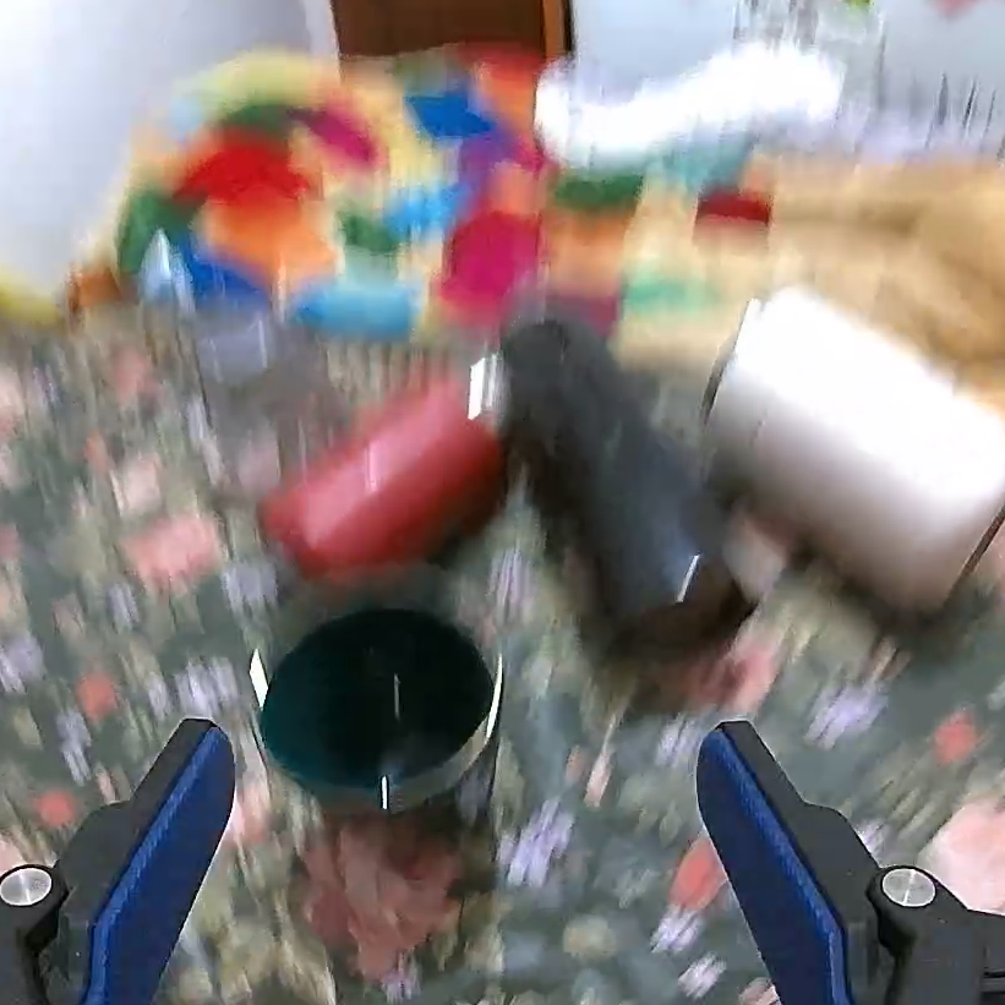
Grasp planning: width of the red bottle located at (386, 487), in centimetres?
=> 6.4 centimetres.
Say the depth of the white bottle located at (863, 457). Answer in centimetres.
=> 26.9 centimetres.
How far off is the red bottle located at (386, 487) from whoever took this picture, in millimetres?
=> 310 millimetres.
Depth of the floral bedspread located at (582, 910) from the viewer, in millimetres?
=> 238 millimetres.
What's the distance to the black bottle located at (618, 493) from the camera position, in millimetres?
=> 283 millimetres.
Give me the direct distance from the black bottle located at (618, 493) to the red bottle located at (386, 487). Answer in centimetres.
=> 9.4 centimetres.
